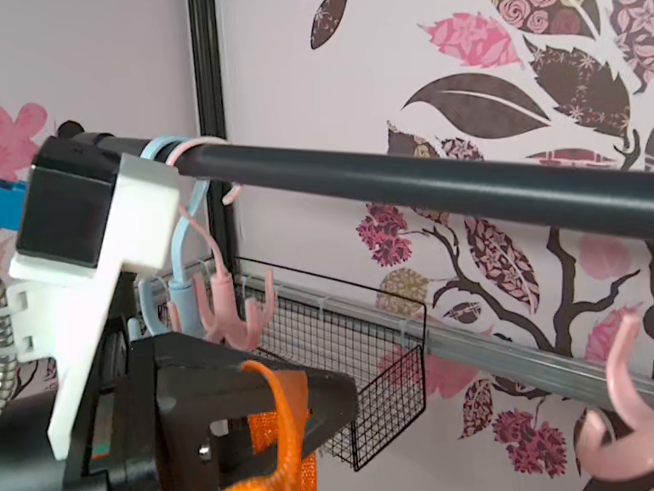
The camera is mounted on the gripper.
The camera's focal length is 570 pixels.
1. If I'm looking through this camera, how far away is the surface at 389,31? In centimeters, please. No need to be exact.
Around 68cm.
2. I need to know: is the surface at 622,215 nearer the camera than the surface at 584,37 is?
Yes.
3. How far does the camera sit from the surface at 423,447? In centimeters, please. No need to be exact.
Around 82cm.
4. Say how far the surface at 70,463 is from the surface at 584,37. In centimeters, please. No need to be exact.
Around 56cm.
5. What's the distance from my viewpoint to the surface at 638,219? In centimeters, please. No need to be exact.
Around 17cm.
